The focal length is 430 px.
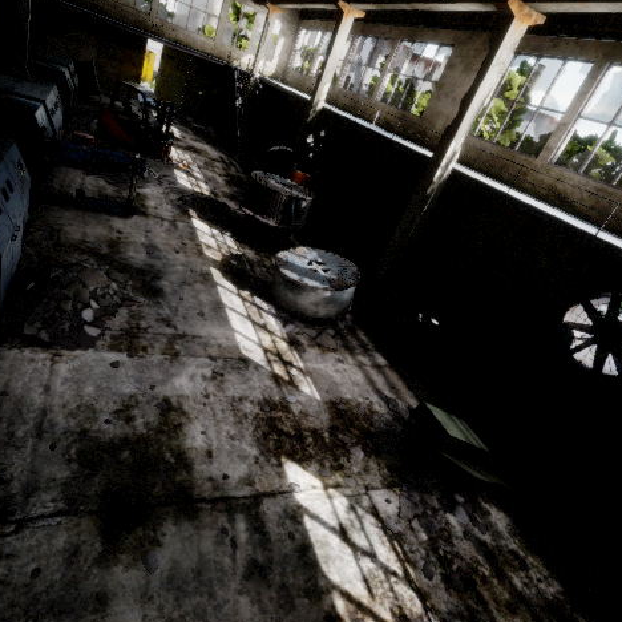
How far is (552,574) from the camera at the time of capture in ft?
21.3

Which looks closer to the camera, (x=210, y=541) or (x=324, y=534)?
(x=210, y=541)

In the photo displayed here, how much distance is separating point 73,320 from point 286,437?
4021mm

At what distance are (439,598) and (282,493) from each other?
221 centimetres

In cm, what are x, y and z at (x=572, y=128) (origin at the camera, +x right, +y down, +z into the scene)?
(692, -492, 1169)

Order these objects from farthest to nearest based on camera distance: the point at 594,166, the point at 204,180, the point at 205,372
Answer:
the point at 594,166 > the point at 204,180 > the point at 205,372

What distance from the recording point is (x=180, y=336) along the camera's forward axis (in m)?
7.74

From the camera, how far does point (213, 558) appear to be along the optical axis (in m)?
4.75

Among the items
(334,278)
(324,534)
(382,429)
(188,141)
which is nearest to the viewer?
(324,534)

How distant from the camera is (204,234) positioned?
1210cm

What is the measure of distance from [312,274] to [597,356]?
23.0ft

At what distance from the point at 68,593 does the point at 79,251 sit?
6.87 m

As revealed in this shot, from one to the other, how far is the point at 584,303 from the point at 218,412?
9.44 m

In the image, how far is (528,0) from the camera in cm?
948

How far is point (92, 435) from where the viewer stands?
537 cm

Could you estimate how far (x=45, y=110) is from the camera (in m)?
11.4

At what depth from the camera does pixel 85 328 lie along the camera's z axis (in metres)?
6.94

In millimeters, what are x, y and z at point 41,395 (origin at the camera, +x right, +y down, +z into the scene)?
(-3657, 1135, 5559)

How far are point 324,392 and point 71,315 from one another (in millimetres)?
4658

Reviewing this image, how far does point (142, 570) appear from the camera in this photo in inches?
172

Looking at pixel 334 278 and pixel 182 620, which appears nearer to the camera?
pixel 182 620

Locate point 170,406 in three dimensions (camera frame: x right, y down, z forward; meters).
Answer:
(-2.12, 1.41, 6.29)

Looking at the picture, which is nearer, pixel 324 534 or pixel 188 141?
pixel 324 534
